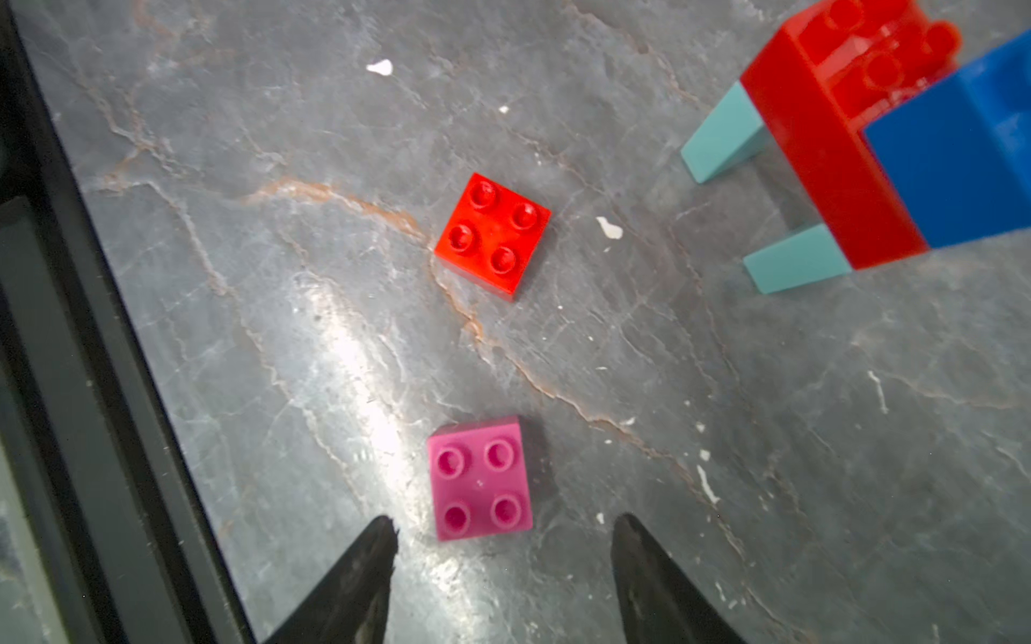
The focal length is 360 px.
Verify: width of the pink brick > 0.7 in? yes
